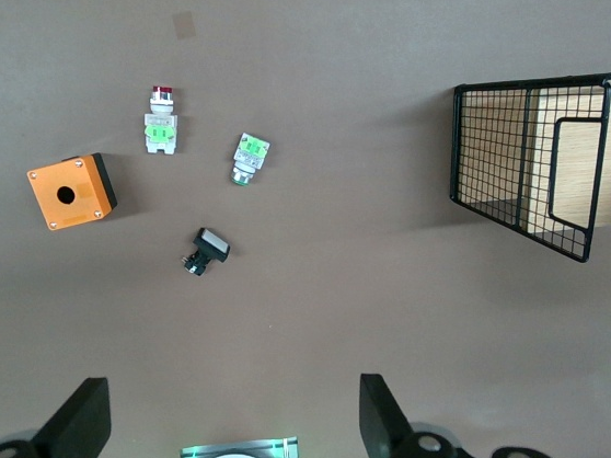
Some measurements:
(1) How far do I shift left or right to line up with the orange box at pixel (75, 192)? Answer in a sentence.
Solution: I need to move sideways to line up with the orange box at pixel (75, 192), and the move is 22.0 centimetres to the left.
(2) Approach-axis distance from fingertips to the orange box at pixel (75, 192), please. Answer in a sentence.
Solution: In the gripper's forward direction, the gap from the tips to the orange box at pixel (75, 192) measures 35.7 centimetres.
